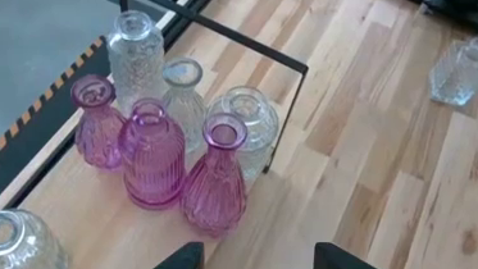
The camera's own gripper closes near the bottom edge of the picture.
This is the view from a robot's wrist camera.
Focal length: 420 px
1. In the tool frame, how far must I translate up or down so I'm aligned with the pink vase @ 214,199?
down: 8.6 centimetres
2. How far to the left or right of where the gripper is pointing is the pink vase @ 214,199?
left: 2.2 centimetres
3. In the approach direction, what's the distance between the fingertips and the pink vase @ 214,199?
about 26.7 centimetres
